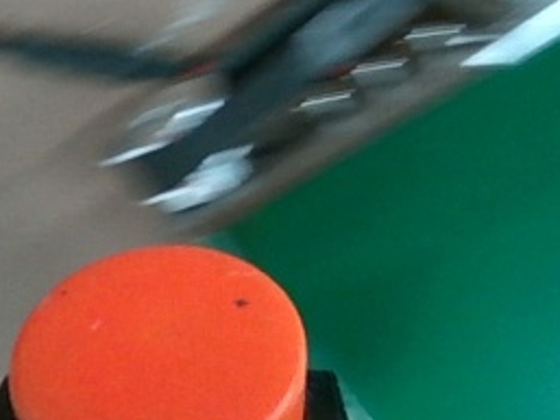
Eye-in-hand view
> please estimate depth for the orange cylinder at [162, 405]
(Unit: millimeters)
approx. 124 mm
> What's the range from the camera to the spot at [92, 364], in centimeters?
approx. 12.9 cm
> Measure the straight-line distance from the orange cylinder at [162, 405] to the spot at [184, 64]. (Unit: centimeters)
approx. 14.4 cm
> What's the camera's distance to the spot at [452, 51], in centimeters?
approx. 19.6 cm
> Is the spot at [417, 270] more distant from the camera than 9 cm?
yes
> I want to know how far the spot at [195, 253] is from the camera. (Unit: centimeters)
approx. 14.7 cm
